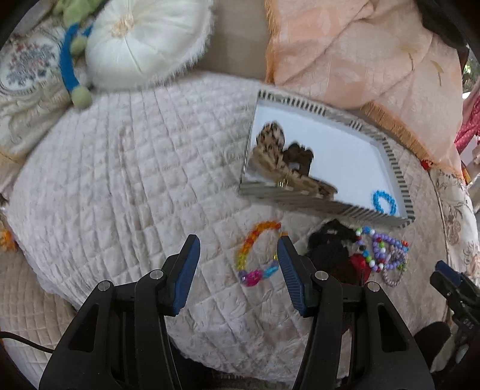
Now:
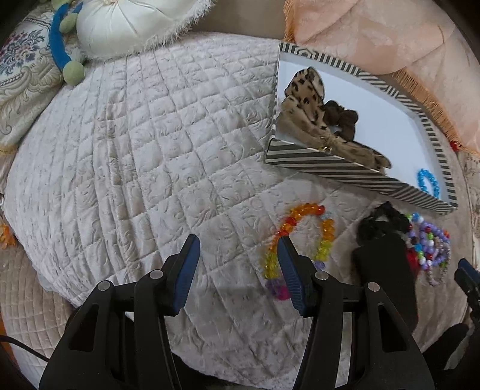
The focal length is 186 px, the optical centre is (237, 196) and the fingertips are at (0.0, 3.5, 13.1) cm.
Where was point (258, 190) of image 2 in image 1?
[233, 212]
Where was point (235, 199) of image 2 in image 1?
[217, 218]
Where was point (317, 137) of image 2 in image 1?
[277, 174]
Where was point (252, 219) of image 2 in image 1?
[228, 231]
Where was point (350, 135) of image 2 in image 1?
[305, 170]
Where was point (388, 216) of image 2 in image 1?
[335, 230]
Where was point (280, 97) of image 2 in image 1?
[254, 141]
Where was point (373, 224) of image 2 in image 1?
[323, 236]
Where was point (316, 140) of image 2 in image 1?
[276, 176]
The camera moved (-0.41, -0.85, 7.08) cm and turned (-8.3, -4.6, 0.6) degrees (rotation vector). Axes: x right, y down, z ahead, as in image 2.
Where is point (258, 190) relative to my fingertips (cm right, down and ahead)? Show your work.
Match in image 1: (233, 212)
Lens distortion: small
Without the rotation = (233, 212) rotated by (8.3, 4.6, -0.6) degrees = (248, 185)
Parallax in x = 248 - 258 = -10 px
Pixels from centre = 248 - 237 = 11 px
Depth = (focal length * move right - pixels from centre * move ahead) / parallax = (186 * (-0.41) - 11 * 7.08) / (-10) = (-76.26 - 77.88) / (-10) = -154.14 / (-10) = 15.4 cm
Right of the camera = (x - centre x) * depth / focal length = (258 - 237) * 15.4 / 186 = 1.7 cm
Down from the camera = (y - centre y) * depth / focal length = (190 - 196) * 15.4 / 186 = -0.5 cm
Offset = (right, down, depth) - fingertips = (1.7, -0.5, 15.4) - (0.0, 3.5, 13.1) = (1.7, -4.0, 2.3) cm
Between the fingers? no
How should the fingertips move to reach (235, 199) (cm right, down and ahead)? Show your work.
Match in image 1: (217, 218)
Lens distortion: small
Without the rotation = (217, 218) rotated by (8.3, 4.6, -0.6) degrees = (232, 191)
Parallax in y = 191 - 199 = -8 px, too small to triangulate
Estimated depth ≈ 15.1 cm
Right of the camera = (x - centre x) * depth / focal length = (235 - 237) * 15.1 / 186 = -0.2 cm
Down from the camera = (y - centre y) * depth / focal length = (199 - 196) * 15.1 / 186 = 0.2 cm
Offset = (right, down, depth) - fingertips = (-0.2, 0.2, 15.1) - (0.0, 3.5, 13.1) = (-0.2, -3.3, 2.0) cm
Between the fingers? no
